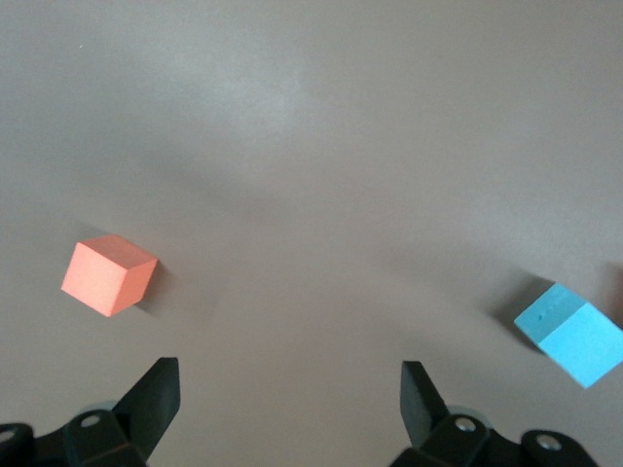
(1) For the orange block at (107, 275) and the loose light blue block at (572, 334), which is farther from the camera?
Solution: The orange block
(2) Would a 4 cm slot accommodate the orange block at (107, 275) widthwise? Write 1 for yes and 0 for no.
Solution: 0
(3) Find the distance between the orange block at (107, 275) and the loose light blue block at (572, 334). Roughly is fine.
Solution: 46 cm
